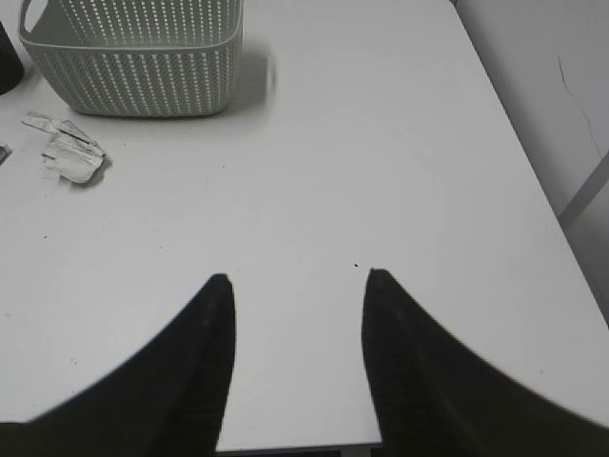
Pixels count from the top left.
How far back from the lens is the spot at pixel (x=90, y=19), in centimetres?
53.5

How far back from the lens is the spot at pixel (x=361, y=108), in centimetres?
51.7

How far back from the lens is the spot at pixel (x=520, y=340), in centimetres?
35.4

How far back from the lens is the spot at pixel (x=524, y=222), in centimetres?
42.2

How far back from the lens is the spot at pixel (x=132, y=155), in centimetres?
46.1

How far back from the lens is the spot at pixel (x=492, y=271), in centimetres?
39.0

